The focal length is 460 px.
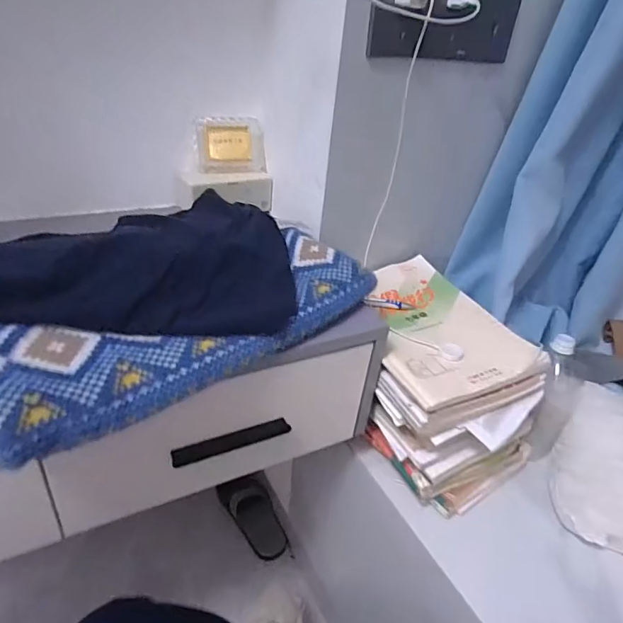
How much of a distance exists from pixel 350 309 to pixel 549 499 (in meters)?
0.428

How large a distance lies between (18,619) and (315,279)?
97.2 cm

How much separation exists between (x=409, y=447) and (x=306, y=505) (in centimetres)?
45.2

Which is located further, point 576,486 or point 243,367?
point 576,486

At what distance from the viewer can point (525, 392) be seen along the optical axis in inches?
24.74

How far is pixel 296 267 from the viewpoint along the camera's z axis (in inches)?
22.89

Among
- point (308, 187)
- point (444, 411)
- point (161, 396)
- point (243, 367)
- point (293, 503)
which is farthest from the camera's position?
point (293, 503)

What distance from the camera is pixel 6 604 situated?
0.932 m

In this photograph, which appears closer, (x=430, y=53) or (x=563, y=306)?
(x=430, y=53)

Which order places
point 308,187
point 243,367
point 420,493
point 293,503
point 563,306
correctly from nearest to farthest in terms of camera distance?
1. point 243,367
2. point 420,493
3. point 308,187
4. point 563,306
5. point 293,503

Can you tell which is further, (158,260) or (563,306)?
(563,306)

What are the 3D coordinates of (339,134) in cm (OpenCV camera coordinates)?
(3.9, -24.6, 64.0)

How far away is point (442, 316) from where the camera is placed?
700 millimetres

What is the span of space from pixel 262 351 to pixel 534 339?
1.881 feet

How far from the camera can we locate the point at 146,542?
3.450ft

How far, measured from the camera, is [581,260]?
828mm

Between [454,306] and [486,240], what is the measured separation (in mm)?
197

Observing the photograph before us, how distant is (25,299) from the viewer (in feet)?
1.408

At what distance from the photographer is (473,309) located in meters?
0.704

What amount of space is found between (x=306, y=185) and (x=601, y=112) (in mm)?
439

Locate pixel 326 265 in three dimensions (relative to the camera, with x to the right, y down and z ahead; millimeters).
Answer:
(19, -58, 583)

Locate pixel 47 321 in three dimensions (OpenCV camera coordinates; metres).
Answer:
(-0.245, 0.010, 0.428)

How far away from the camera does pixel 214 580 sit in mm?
1027
